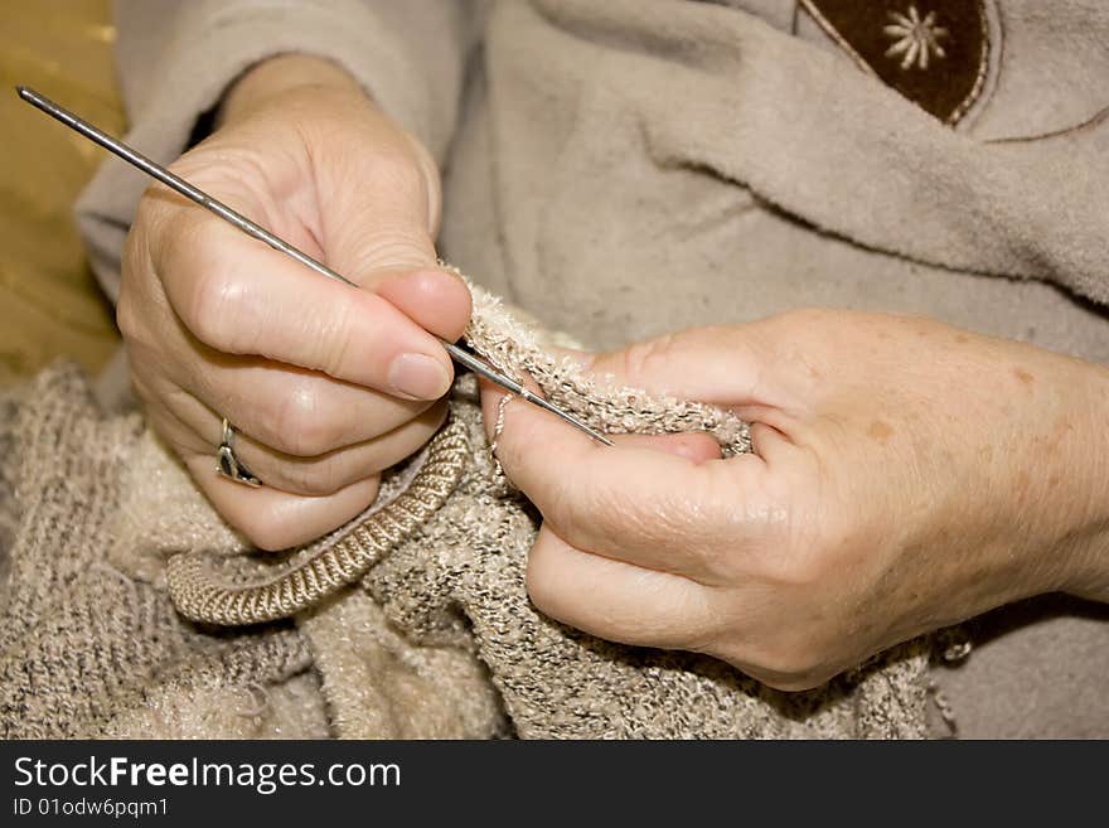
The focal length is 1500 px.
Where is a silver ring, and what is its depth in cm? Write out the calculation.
Location: (232, 461)
Edges: (223, 419), (252, 488)
Apparent size = sqrt((252 - 223)^2 + (488 - 419)^2) = 75 px
True size: about 1.6 cm
Depth = focal length * true size / apparent size = 1500 * 1.6 / 75 = 32.0 cm
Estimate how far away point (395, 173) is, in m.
0.325
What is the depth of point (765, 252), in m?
0.352
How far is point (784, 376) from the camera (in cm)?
30.4
